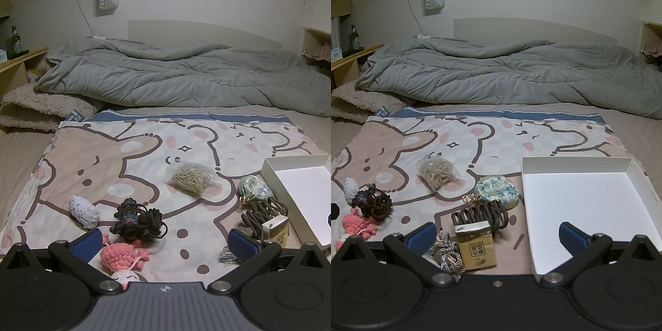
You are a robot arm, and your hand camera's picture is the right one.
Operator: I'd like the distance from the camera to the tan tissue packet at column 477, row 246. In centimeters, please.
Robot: Somewhere near 26.7 cm.
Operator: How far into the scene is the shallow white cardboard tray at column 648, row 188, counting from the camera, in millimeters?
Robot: The shallow white cardboard tray at column 648, row 188 sits about 347 mm away.
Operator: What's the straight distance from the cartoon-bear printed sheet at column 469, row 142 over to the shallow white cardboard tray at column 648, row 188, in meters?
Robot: They're about 0.503 m apart.
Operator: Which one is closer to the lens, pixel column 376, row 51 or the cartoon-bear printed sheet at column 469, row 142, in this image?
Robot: The cartoon-bear printed sheet at column 469, row 142 is closest.
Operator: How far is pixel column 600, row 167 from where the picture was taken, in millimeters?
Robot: Maybe 441 mm.
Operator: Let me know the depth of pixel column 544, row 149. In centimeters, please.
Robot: It's roughly 53.2 cm from the lens.
